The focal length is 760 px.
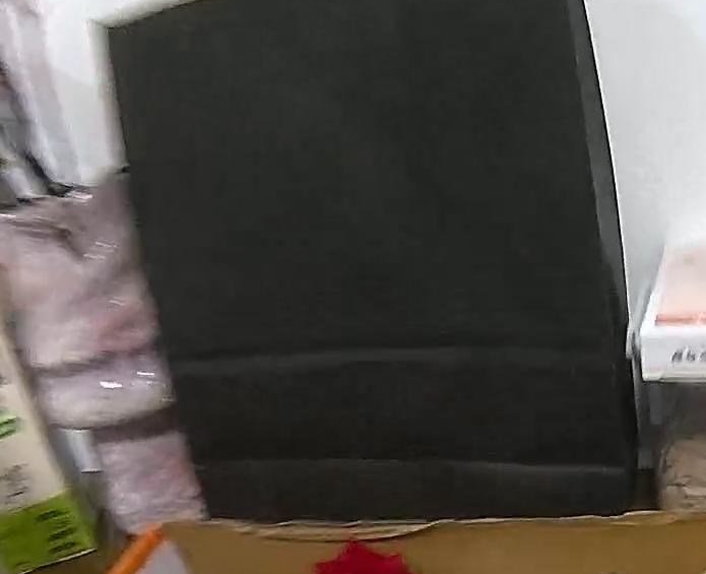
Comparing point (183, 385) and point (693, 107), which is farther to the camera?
point (183, 385)

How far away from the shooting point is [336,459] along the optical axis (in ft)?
1.317

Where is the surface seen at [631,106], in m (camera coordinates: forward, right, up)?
(0.390, 0.147, 0.105)

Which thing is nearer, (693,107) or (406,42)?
(406,42)

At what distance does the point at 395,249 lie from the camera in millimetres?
351

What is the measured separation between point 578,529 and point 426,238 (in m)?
0.145

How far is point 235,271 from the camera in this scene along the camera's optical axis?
39.1 cm

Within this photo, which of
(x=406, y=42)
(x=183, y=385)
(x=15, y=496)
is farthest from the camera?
(x=15, y=496)

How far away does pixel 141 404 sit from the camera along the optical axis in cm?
44.3

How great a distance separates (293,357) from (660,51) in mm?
256

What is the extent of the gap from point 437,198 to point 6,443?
32.1cm

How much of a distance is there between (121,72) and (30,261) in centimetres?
12.4

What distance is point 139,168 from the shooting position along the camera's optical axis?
394 mm

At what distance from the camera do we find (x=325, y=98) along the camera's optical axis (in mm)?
343

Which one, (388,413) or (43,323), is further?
(43,323)

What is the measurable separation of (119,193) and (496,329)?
0.737 feet

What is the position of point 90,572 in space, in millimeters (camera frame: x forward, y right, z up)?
(460, -180, -181)

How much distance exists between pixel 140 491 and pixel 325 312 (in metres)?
0.199

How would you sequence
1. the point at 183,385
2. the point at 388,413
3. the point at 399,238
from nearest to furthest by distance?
the point at 399,238 → the point at 388,413 → the point at 183,385

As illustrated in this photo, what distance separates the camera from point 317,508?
1.363ft

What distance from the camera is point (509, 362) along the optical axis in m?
0.345

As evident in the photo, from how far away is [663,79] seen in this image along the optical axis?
37.9 centimetres

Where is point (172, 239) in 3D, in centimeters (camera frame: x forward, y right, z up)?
(39.9, -9.6, 2.8)
